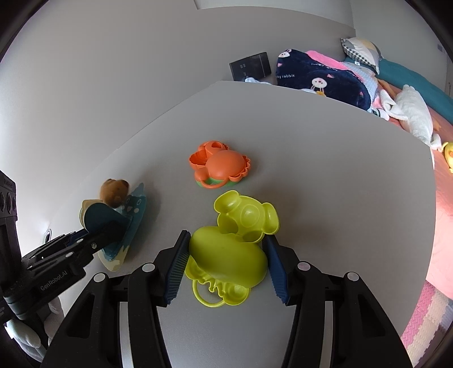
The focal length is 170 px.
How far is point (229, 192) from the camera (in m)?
0.117
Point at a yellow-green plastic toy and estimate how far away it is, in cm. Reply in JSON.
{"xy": [227, 258], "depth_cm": 9.4}
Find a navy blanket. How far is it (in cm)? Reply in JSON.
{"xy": [297, 72], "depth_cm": 38.5}
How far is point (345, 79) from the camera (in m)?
0.308
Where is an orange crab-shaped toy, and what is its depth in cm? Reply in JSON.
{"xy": [217, 166], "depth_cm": 15.0}
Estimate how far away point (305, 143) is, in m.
0.179
